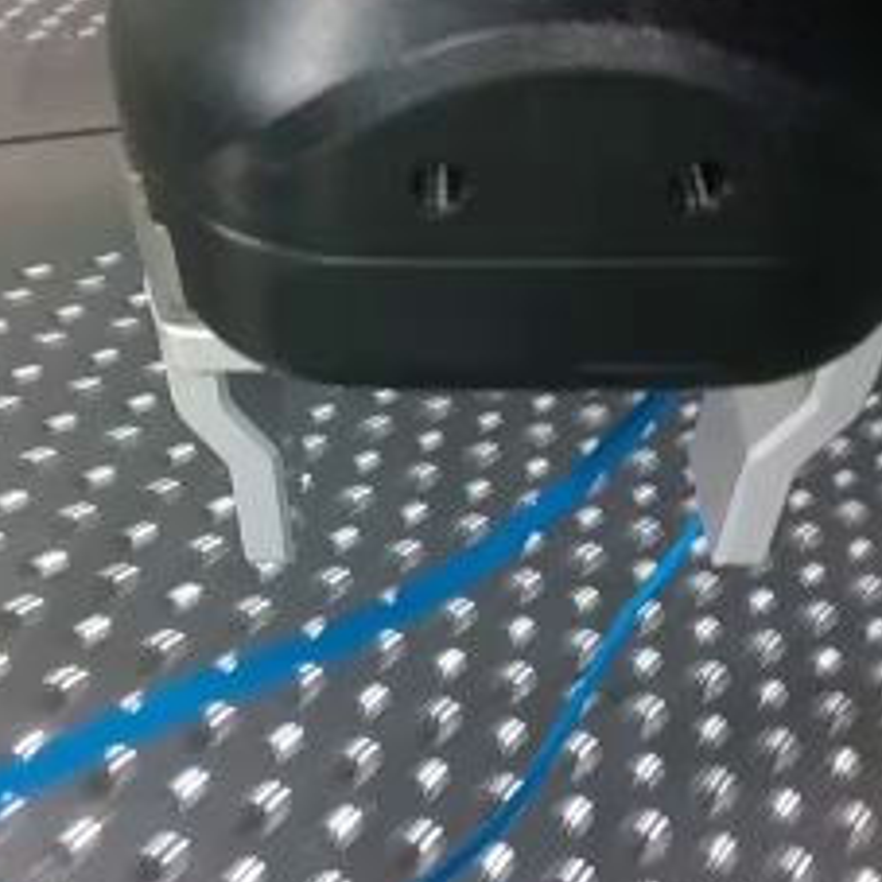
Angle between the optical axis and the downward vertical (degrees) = 52
